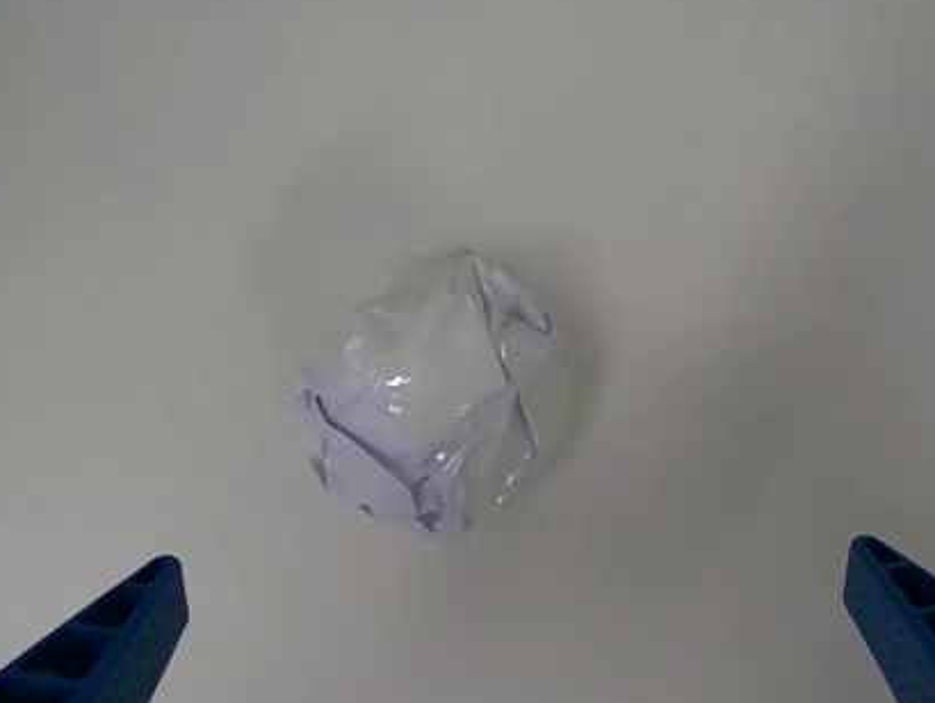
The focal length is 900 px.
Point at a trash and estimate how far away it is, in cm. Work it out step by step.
Pixel: (445, 396)
Edge pixels: (352, 499), (527, 295)
Apparent span = sqrt((527 - 352)**2 + (499 - 295)**2) = 269 px
Physical span ~ 7.4 cm
Depth = focal length * physical span / apparent span = 900 * 7.4 / 269 = 24.8 cm
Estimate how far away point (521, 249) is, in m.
0.309
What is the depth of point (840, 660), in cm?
28.9
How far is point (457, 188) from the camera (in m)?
0.311
